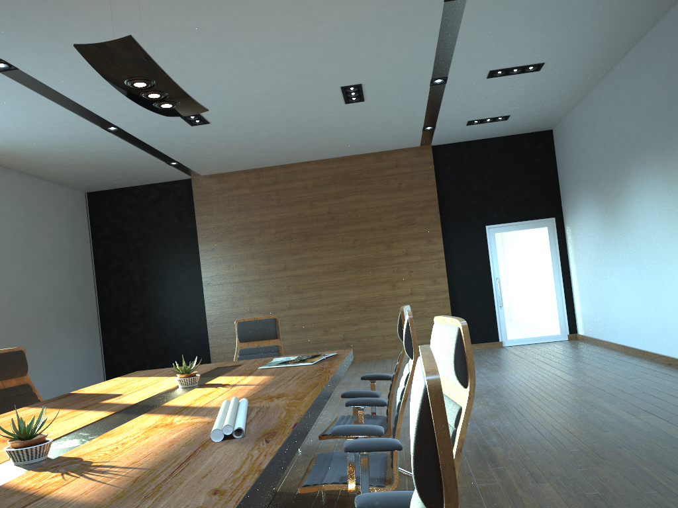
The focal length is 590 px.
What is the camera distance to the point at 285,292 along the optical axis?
10649mm

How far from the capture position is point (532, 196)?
1035cm

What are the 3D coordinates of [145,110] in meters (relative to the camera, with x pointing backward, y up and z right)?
(-7.07, 2.06, -2.33)

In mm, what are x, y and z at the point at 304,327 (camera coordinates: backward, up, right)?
(-10605, -845, -617)

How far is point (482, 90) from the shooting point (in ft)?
25.4

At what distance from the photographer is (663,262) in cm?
668

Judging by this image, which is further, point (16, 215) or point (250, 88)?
point (16, 215)

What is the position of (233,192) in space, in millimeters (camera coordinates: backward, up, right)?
(-10767, 1634, -1939)

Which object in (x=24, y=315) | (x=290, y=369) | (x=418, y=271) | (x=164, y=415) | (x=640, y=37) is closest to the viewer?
(x=164, y=415)

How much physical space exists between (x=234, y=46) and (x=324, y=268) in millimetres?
5418

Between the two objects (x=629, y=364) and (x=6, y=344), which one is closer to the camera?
(x=629, y=364)

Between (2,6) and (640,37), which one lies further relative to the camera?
(640,37)

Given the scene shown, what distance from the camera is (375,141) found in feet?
32.2

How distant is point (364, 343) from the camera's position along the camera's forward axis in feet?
34.5

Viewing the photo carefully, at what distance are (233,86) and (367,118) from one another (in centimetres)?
241

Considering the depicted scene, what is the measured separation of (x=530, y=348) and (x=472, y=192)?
114 inches

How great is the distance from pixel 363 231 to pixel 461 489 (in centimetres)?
737

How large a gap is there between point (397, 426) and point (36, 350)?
827 cm

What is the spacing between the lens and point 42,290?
9437mm

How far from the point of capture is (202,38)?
5.37m

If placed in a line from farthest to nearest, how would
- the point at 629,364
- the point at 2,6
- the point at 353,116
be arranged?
1. the point at 353,116
2. the point at 629,364
3. the point at 2,6

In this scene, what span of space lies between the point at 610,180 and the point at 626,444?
4972 mm

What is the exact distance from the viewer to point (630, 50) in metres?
6.89
